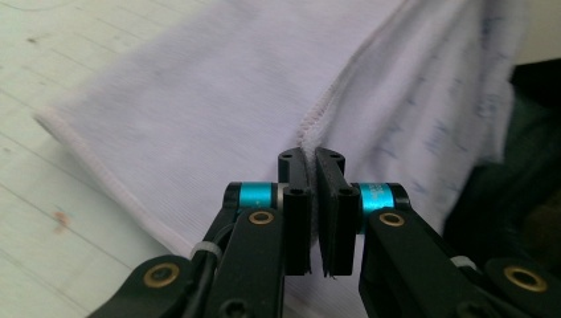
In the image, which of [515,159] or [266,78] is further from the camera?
[515,159]

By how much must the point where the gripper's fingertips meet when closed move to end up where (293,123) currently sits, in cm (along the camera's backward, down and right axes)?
(-5.5, -2.8, -0.2)

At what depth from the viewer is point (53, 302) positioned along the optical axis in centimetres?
11.3

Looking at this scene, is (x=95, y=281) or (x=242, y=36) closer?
(x=95, y=281)

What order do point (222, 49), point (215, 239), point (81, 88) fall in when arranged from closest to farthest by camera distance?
point (215, 239)
point (81, 88)
point (222, 49)

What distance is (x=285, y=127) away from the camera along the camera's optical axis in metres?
0.167

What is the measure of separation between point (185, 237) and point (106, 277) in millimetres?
35

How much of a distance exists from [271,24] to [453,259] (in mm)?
201

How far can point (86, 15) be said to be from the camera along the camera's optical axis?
8.08 inches

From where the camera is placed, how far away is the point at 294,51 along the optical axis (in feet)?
0.663

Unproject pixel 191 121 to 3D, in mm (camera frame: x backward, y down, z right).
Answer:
(-163, -22, -51)

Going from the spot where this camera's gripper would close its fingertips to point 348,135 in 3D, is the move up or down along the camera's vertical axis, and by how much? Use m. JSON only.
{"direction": "up", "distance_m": 0.021}

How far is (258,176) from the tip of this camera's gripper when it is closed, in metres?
0.041

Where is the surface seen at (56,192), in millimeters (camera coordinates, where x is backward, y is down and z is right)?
(-136, 16, -107)

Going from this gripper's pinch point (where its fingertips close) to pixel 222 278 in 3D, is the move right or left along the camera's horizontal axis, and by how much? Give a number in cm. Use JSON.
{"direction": "left", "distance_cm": 2.0}

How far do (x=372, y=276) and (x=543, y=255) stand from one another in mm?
252

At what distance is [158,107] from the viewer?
0.545ft

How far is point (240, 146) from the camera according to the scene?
158 millimetres

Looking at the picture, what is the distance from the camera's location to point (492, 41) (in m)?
0.253

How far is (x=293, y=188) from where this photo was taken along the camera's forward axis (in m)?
0.083

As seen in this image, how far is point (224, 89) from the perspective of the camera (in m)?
0.177

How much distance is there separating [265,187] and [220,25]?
0.165 metres

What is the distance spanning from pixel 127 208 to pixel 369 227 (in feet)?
0.375

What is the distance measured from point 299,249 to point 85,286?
9.6cm

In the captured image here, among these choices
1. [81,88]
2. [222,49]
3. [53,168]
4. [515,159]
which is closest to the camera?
[53,168]

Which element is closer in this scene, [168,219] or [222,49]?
[168,219]

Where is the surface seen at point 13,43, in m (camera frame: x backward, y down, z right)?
(-0.185, -0.075, -0.172)
